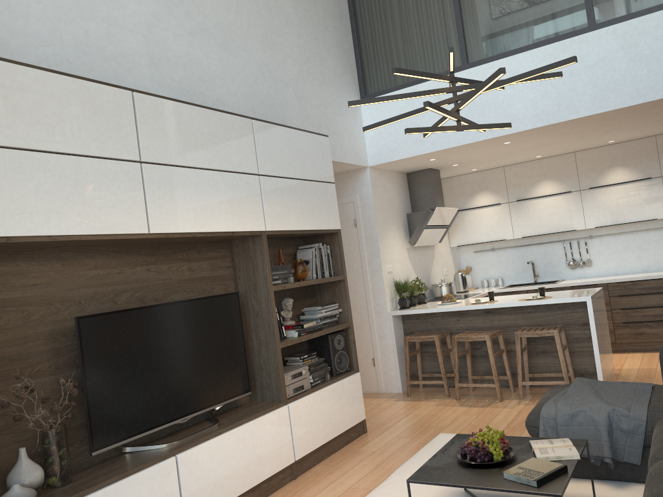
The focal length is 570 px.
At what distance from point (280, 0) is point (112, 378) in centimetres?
361

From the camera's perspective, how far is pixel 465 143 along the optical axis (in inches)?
217

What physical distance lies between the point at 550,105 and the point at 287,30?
243cm

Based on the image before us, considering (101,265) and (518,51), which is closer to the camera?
(101,265)

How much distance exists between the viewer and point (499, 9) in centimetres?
535

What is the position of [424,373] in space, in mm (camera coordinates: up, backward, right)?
(-1328, -6088, 985)

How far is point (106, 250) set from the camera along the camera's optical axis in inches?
127

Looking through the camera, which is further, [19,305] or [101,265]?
[101,265]

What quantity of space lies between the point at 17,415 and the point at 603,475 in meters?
3.05

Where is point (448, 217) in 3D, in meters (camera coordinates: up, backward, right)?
(0.38, -6.98, 1.42)

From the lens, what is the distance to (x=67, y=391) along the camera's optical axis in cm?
265

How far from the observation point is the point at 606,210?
678cm

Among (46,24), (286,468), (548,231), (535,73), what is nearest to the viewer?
(535,73)

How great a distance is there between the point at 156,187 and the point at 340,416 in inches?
90.0

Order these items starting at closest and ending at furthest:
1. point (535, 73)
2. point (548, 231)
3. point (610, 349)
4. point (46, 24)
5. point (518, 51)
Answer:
1. point (535, 73)
2. point (46, 24)
3. point (518, 51)
4. point (610, 349)
5. point (548, 231)

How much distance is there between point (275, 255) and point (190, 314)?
45.4 inches

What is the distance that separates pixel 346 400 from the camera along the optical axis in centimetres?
450

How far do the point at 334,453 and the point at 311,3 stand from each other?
408cm

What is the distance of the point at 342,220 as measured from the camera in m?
6.28

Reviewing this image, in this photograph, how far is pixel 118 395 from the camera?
301 centimetres

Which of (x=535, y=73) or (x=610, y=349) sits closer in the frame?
(x=535, y=73)

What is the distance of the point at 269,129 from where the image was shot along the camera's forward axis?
13.5 feet

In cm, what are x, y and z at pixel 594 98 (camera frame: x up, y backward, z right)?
(128, -491, 225)
